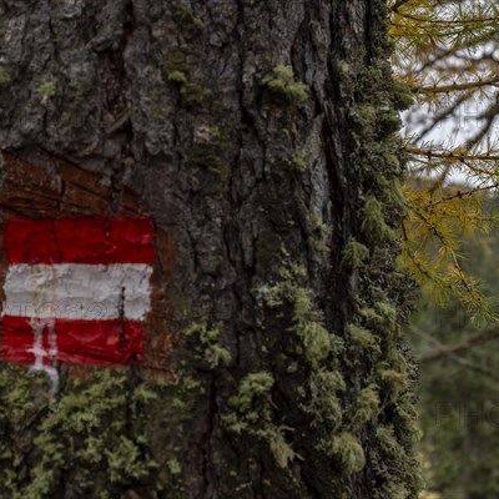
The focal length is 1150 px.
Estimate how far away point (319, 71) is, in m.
1.227
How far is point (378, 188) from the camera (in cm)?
129.7
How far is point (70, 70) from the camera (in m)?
1.148
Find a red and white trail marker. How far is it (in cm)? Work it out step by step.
Location: (76, 291)
Endpoints: (16, 361), (140, 217)
Span in the image = sqrt((140 - 16)**2 + (361 - 217)**2) = 190 px
Real span ~ 19.3 cm
Depth = focal length * real span / span in the image = 1150 * 19.3 / 190 = 116.8 cm
